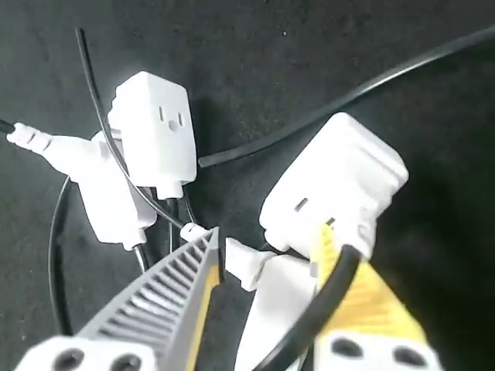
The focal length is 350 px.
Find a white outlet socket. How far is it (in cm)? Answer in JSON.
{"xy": [332, 189], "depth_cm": 11.5}
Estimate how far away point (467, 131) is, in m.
0.131
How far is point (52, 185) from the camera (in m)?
0.226
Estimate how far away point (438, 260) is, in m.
0.127
